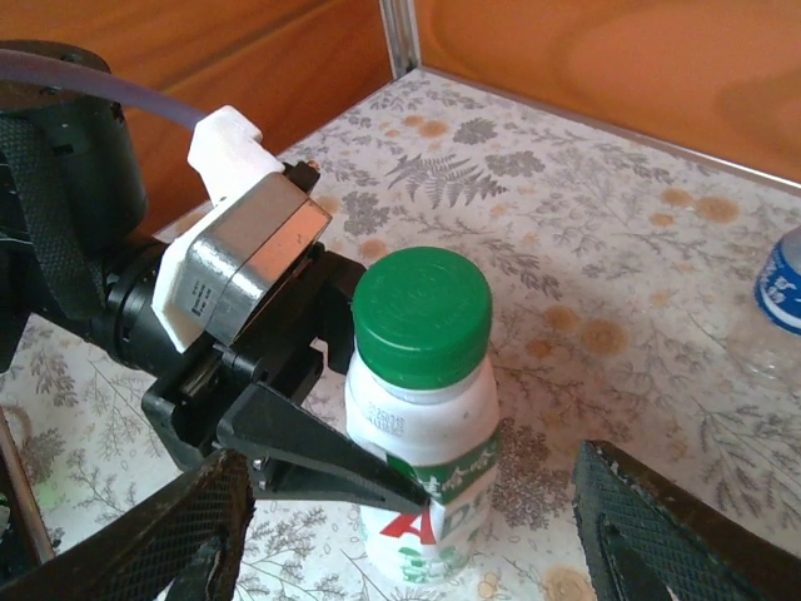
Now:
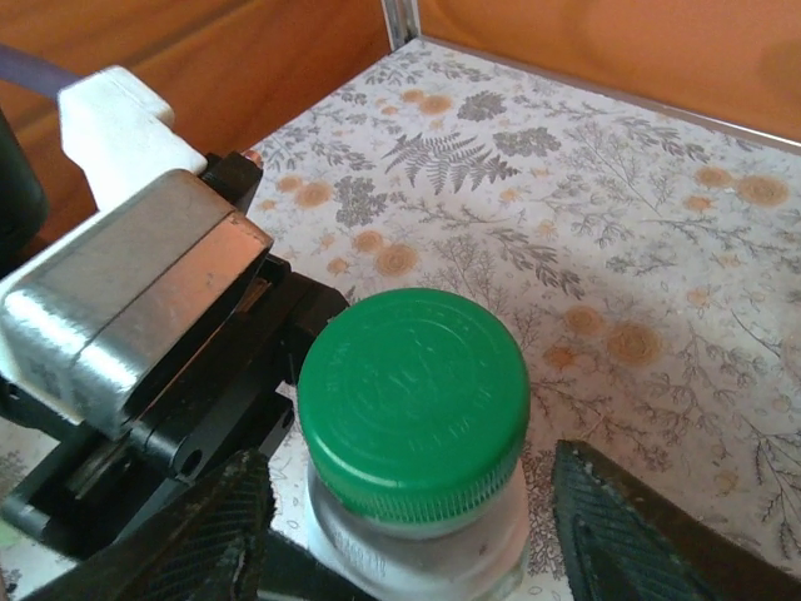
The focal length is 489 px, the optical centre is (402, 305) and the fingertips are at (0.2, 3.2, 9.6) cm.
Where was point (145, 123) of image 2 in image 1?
[247, 142]
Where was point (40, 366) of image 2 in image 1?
[202, 287]
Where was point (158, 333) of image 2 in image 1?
[271, 269]
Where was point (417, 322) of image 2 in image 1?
[425, 265]
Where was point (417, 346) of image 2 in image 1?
[425, 277]
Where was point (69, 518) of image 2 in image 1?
[184, 410]
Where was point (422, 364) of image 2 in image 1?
[428, 287]
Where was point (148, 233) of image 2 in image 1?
[264, 209]
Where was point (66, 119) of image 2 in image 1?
[196, 140]
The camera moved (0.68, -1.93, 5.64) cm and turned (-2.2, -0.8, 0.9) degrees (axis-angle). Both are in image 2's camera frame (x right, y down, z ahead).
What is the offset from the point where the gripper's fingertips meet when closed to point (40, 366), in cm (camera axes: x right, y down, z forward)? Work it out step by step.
In image 1: (202, 287)
Lens distortion: small
Corrected for the turn = (202, 287) rotated by (2.2, 0.8, -0.9) degrees = (209, 271)
Shift in x = 209 - 40 = 169 px
Pixels from centre = 209 - 402 = -193 px
Depth = (focal length × move right - pixels from centre × move ahead) / shift = (489 × 0.68 - (-193) × 5.64) / 169 = (332.52 - (-1088.52)) / 169 = 1421.04 / 169 = 8.4 cm
Right of the camera = (x - centre x) × depth / focal length = (40 - 402) × 8.4 / 489 = -6.2 cm
Down from the camera = (y - centre y) × depth / focal length = (366 - 305) × 8.4 / 489 = 1.0 cm
From the fingertips = (right, down, depth) - fingertips = (-6.2, 1.0, 8.4) - (0.2, 3.2, 9.6) = (-6.4, -2.2, -1.2) cm
Between the fingers? no
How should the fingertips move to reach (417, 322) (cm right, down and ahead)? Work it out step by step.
In image 1: (425, 265)
Lens distortion: small
Corrected for the turn = (425, 265) rotated by (2.2, 0.8, -0.9) degrees = (431, 246)
Shift in y = 246 - 322 = -76 px
Pixels from centre = 246 - 305 = -59 px
Depth = (focal length × move down - pixels from centre × move ahead) / shift = (489 × (-1.93) - (-59) × 5.64) / (-76) = (-943.77 - (-332.76)) / (-76) = -611.01 / (-76) = 8.0 cm
Right of the camera = (x - centre x) × depth / focal length = (417 - 402) × 8.0 / 489 = 0.2 cm
Down from the camera = (y - centre y) × depth / focal length = (322 - 305) × 8.0 / 489 = 0.3 cm
From the fingertips = (right, down, depth) - fingertips = (0.2, 0.3, 8.0) - (0.2, 3.2, 9.6) = (0.0, -2.9, -1.6) cm
Between the fingers? no
